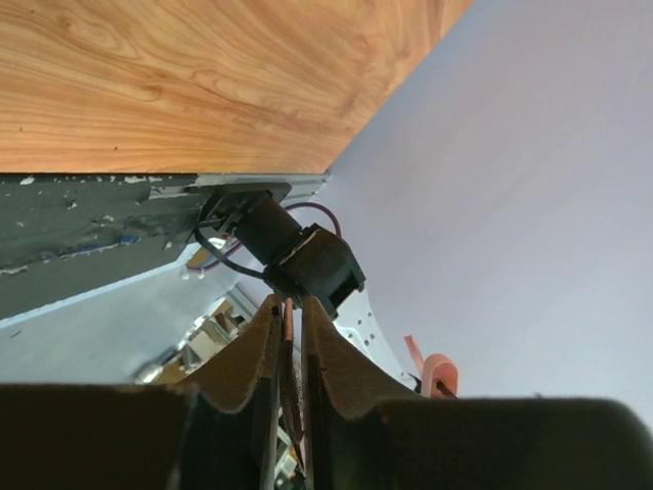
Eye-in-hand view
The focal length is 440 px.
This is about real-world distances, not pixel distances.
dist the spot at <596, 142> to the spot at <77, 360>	0.753 metres
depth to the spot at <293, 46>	0.315 metres
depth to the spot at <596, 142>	0.676 metres
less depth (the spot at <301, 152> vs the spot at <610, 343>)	the spot at <301, 152>
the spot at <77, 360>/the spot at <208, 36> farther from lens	the spot at <77, 360>
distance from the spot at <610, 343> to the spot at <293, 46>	0.678 metres
